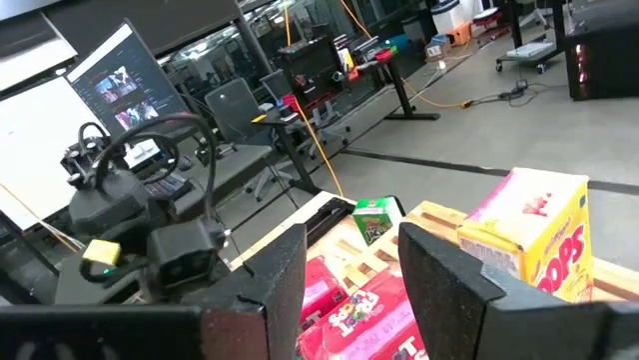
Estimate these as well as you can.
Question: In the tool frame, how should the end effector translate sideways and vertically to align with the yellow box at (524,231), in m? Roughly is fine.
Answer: right by 0.10, then down by 0.03

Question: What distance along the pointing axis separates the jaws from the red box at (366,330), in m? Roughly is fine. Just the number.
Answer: 0.03

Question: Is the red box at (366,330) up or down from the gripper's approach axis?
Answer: down

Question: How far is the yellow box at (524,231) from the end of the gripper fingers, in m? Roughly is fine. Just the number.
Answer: 0.12

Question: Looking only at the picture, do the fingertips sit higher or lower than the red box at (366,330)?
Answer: higher

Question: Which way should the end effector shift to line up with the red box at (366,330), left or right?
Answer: right

